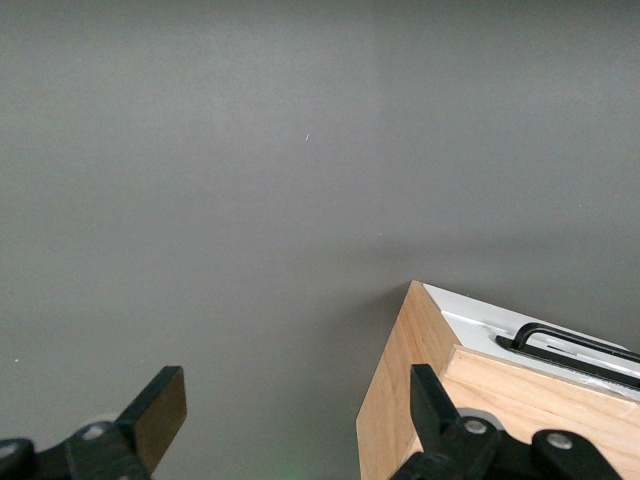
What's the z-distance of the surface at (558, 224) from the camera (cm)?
54.9

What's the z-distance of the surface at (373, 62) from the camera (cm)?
50.6

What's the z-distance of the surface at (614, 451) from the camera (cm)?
38.9

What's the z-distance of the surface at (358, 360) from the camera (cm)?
61.0

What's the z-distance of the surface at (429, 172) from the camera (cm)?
53.8

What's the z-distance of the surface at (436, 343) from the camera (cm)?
41.7

